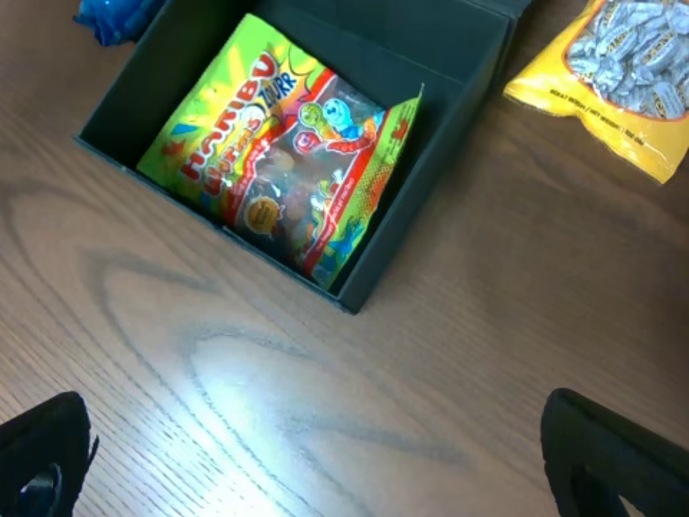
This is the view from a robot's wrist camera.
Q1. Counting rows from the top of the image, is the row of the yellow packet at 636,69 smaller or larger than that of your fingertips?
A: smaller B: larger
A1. A

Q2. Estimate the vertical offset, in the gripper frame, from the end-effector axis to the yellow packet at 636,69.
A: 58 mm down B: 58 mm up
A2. B

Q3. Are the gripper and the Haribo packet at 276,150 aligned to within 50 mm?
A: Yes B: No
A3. A

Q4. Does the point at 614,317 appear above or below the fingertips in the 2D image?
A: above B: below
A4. A

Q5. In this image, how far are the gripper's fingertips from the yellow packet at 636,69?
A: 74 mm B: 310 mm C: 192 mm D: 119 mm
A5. B

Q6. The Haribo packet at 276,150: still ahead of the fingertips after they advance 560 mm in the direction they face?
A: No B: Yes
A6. A

